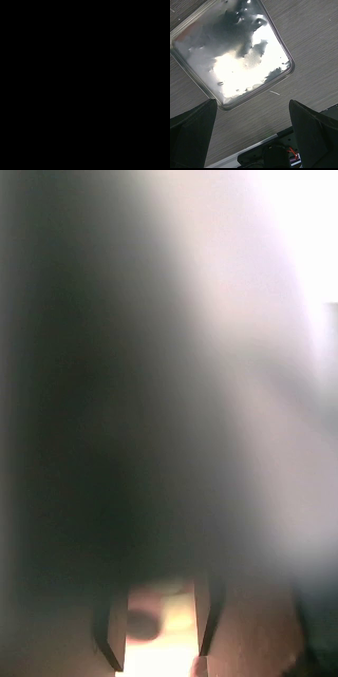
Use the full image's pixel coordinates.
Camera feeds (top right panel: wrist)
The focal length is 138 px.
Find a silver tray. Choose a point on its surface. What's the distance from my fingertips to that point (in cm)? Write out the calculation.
Where the fingertips would meet: at (252, 101), depth ≈ 14.9 cm
Silver tray: at (230, 52), depth ≈ 26.0 cm
Forward = object depth - fingertip depth = 26.0 - 14.9 = 11.1 cm
Right of the fingertips ≈ -4.4 cm
Down from the fingertips ≈ -7.9 cm
Total distance = √(forward² + right² + down²) = √(11.1² + (-4.4)² + (-7.9)²) = 14.3 cm
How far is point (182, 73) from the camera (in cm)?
27.5
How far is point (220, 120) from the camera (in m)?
0.320
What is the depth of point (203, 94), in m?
0.294
